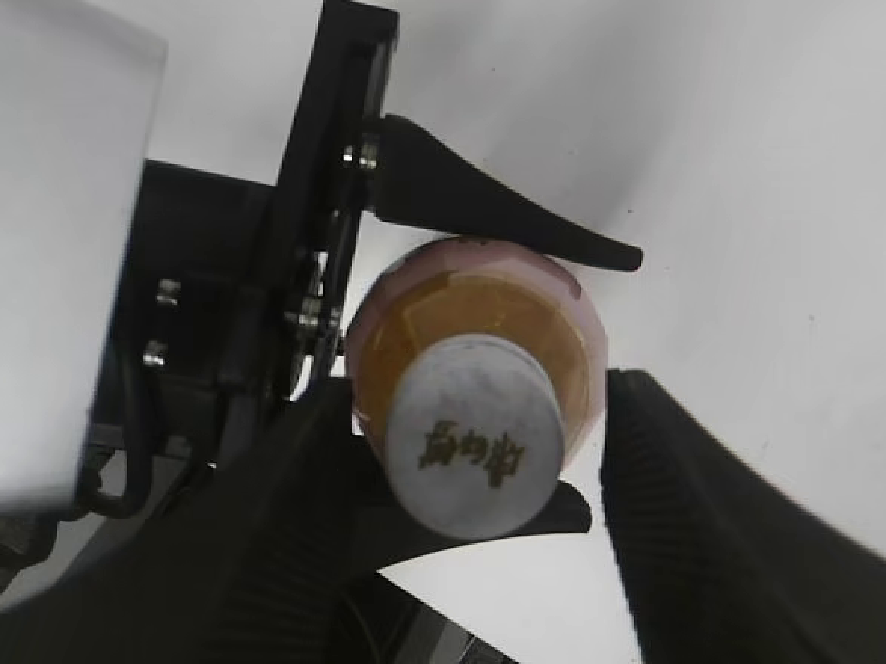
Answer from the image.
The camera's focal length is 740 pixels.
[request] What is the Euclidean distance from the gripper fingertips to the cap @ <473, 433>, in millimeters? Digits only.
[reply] 4
